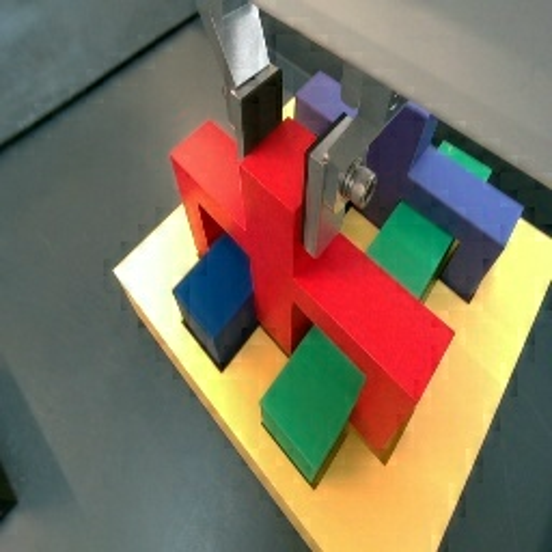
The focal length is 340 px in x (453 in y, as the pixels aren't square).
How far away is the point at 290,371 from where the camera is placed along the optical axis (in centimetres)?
17.5

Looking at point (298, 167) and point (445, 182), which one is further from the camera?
point (445, 182)

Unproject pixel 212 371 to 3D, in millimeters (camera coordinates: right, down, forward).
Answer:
(-35, 44, 206)

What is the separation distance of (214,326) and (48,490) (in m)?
0.159

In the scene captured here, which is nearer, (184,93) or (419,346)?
(419,346)

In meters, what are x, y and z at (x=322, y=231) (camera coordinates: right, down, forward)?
(0.021, -0.013, 0.133)

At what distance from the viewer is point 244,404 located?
0.649ft

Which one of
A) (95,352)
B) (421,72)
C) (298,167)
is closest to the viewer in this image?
(421,72)

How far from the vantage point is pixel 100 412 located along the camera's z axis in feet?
0.820

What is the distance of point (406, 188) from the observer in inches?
8.48

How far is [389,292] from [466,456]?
9.5 cm

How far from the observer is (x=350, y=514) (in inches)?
6.85

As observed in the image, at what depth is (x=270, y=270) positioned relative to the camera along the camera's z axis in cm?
16.9

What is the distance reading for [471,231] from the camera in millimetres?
197

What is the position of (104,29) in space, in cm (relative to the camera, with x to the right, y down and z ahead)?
(-20.2, -22.6, 40.6)

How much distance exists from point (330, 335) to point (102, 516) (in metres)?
0.185

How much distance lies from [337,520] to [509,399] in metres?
0.167

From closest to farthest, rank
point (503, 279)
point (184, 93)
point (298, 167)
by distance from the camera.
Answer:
1. point (298, 167)
2. point (503, 279)
3. point (184, 93)

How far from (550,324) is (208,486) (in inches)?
11.35

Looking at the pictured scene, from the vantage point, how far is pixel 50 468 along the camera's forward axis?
235 mm

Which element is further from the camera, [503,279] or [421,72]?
[503,279]

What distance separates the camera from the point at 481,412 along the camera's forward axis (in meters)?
0.193

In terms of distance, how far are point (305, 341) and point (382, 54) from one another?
127 mm
